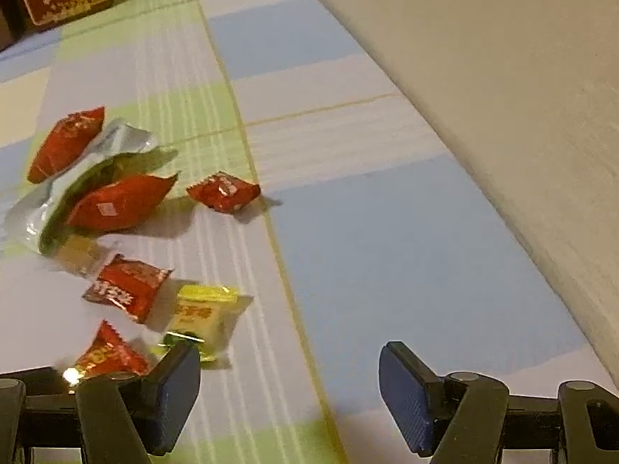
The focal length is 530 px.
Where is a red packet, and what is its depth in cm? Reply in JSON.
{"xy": [126, 284], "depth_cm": 26.8}
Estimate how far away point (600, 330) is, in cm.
20.9
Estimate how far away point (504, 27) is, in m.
0.228
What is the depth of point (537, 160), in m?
0.235
